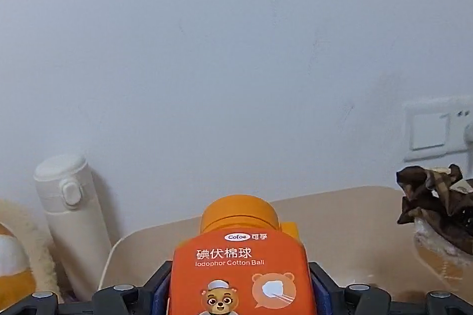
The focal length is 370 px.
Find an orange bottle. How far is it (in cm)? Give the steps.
Position in the image: (241, 306)
Edges: (170, 285), (311, 284)
Size in the image = √((311 - 170)² + (285 - 284)²) = 141 px
Actual size ≈ 4.5 cm
Depth = focal length × actual size / size in the image = 370 × 4.5 / 141 = 11.8 cm
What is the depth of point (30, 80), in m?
0.36
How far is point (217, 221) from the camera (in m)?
0.15
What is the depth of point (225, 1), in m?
0.38
